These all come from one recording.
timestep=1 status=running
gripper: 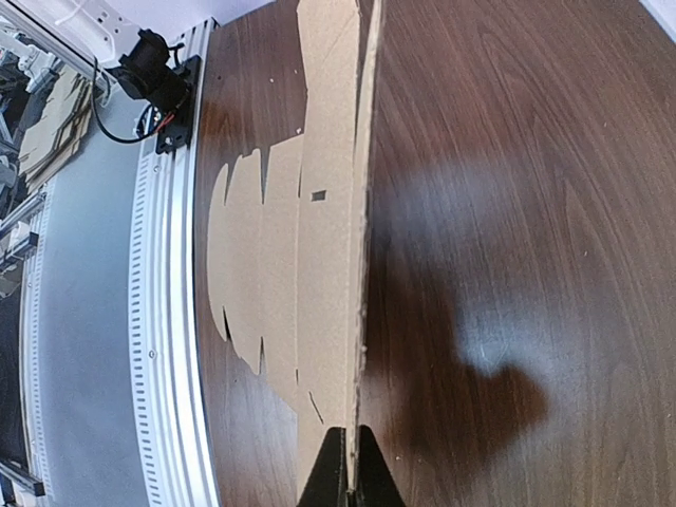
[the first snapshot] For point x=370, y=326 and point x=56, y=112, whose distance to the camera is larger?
Probably point x=56, y=112.

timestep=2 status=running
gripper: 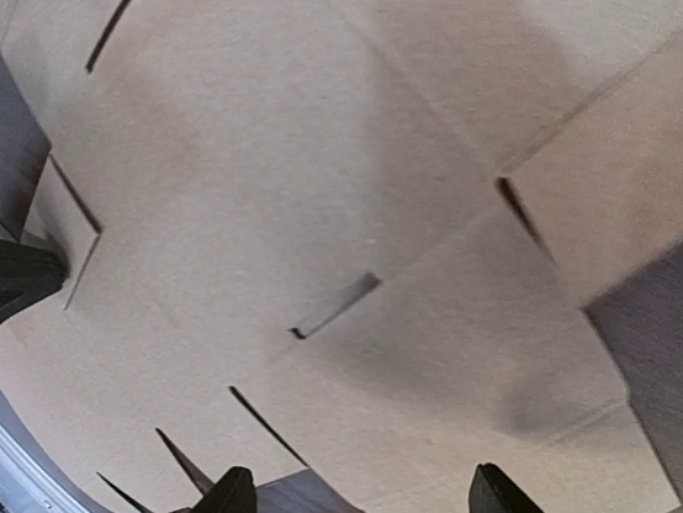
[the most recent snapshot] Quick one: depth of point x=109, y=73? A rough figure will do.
Approximately 4 inches.

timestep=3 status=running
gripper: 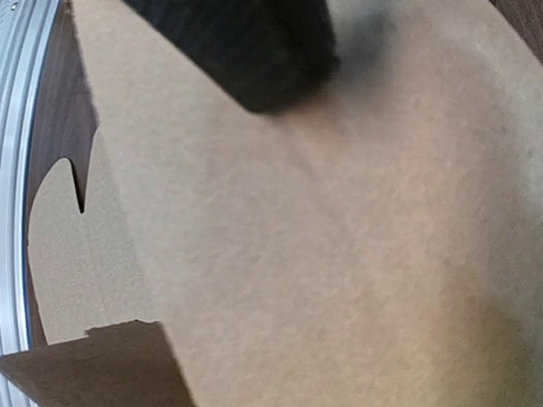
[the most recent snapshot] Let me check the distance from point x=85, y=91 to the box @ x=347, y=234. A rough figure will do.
About 9 inches, straight-line.

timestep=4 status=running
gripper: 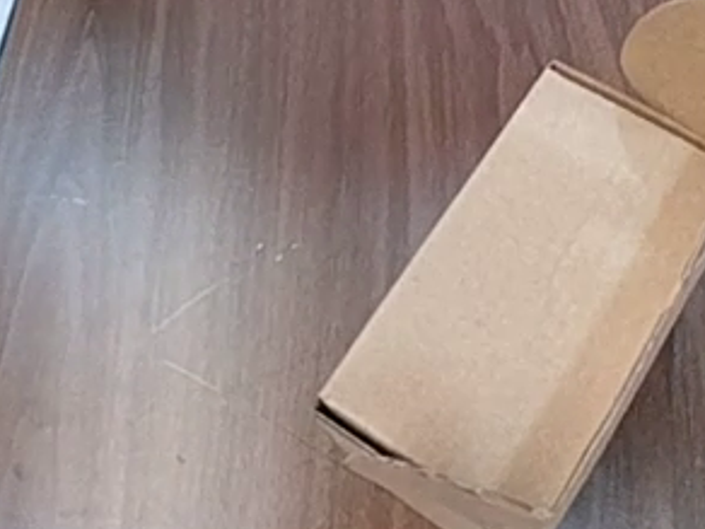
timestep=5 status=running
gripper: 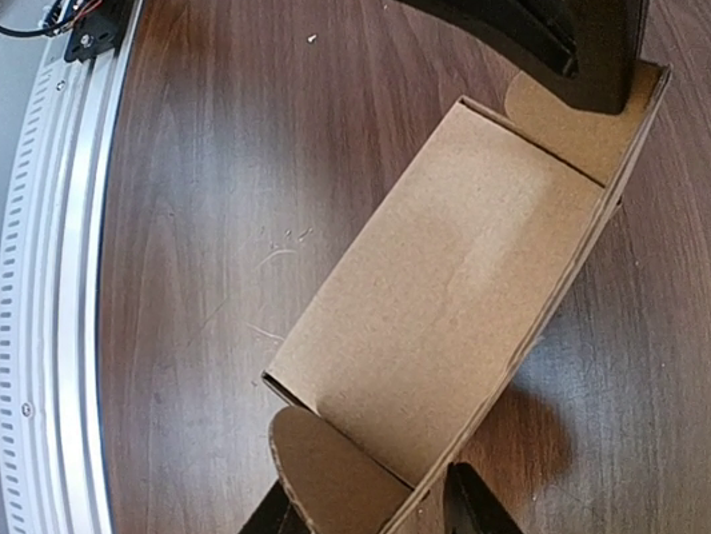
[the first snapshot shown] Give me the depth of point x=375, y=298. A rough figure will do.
I'd estimate 13 inches.

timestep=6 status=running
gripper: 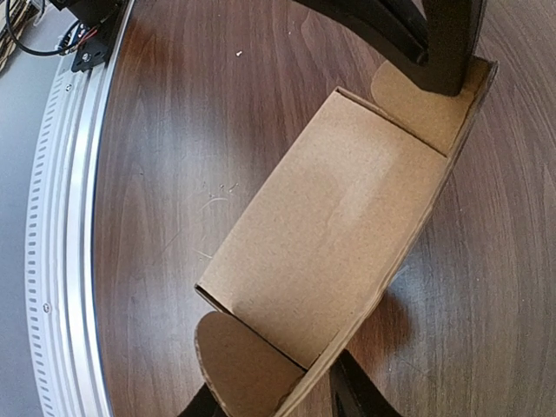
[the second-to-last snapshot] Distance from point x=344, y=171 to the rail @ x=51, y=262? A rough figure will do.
It's about 9 inches.

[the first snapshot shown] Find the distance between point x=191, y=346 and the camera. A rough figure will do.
Around 15 inches.

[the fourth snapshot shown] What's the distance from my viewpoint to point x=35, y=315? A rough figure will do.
Looks like 13 inches.

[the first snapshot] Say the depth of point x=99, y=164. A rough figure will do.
Close to 22 inches.

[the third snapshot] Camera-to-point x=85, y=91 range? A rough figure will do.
Depth: 8 inches.

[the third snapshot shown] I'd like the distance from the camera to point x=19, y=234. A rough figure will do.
Its depth is about 8 inches.

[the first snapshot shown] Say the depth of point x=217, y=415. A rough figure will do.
14 inches or so.

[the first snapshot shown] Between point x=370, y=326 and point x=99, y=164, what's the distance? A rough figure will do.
24 inches or so.

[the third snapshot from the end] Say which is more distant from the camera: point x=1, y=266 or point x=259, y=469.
Point x=1, y=266 sits farther back.

